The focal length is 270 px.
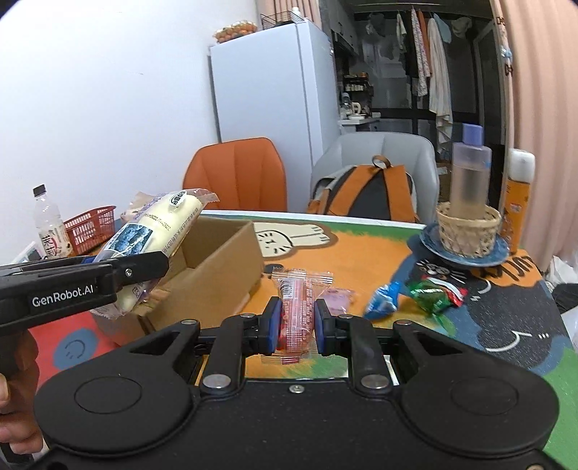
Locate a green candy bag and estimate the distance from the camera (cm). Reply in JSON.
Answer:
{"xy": [434, 291], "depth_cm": 29.1}

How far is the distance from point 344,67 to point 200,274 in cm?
332.8

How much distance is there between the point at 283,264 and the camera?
44.9 cm

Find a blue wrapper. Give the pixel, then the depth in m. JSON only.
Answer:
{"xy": [383, 298], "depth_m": 0.291}

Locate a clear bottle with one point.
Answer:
(470, 174)

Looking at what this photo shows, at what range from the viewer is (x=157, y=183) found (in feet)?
3.348

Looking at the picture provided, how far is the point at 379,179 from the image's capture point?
813 mm

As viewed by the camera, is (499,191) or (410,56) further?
(410,56)

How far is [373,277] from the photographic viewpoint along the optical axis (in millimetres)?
390

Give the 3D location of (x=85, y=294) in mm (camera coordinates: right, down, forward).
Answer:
(-95, 25, 92)

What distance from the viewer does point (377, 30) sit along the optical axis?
196.1 centimetres

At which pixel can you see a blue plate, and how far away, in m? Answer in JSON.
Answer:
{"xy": [430, 242], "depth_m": 0.400}

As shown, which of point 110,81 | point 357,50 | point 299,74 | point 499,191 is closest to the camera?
point 110,81

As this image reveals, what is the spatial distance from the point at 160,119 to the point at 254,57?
52.1 centimetres

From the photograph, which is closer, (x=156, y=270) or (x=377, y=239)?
(x=156, y=270)

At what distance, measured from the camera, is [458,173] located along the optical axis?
0.342 m

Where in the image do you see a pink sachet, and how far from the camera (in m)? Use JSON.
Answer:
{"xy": [338, 298], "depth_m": 0.317}

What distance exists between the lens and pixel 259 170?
1.174 meters

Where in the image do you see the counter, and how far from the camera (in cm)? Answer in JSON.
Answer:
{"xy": [361, 260], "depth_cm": 43.5}

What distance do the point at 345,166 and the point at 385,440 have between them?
0.969 m

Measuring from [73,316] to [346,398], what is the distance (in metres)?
0.504

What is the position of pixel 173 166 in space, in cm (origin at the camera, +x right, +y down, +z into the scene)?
(-55.0, -32.1, 108.8)

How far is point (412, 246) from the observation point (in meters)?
0.455
